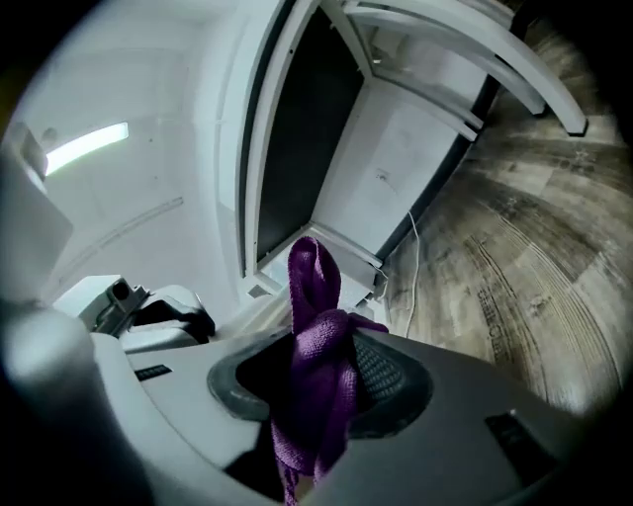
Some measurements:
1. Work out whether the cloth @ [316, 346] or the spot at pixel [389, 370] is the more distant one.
cloth @ [316, 346]
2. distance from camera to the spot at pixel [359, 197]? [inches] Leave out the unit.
41
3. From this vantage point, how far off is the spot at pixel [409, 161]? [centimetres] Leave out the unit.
76
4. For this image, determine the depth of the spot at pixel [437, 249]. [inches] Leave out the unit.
22
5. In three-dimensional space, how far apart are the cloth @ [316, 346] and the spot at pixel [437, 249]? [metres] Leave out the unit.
0.70
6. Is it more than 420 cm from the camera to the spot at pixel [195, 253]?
no
